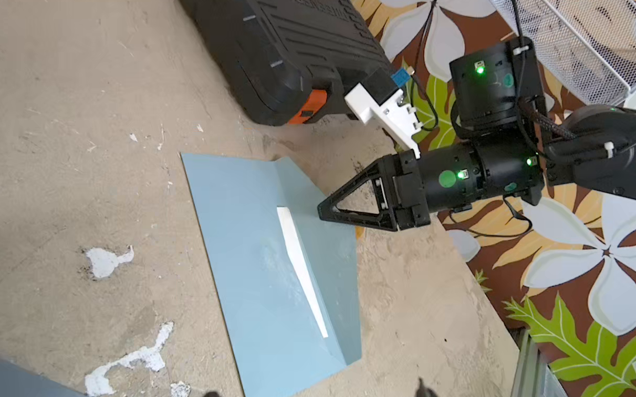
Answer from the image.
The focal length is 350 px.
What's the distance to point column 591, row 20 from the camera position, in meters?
0.540 m

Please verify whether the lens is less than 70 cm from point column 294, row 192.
yes

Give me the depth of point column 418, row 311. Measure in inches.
18.3 in

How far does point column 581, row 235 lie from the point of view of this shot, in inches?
23.6 in

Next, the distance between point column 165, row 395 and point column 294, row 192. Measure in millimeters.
240 mm

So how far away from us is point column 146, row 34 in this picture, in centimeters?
38.7 cm

